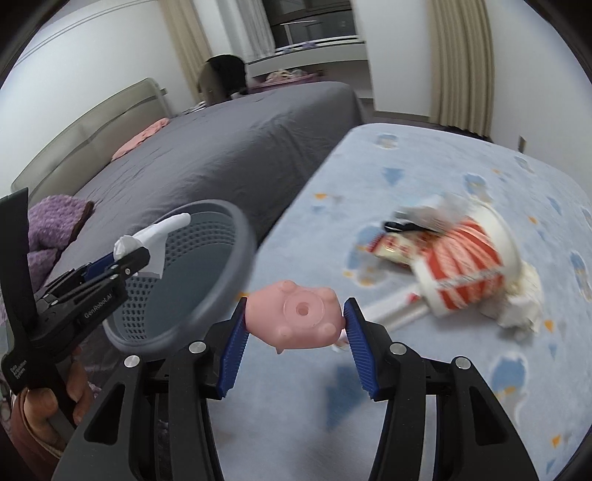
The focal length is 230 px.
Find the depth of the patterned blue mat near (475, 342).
14.1 cm.

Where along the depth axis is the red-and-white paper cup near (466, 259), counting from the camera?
12.4 cm.

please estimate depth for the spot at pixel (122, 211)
41.6 cm.

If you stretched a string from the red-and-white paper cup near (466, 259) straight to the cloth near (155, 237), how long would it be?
25.6 cm.

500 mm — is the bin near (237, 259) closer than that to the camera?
Yes.

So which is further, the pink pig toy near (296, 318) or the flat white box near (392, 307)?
The flat white box.

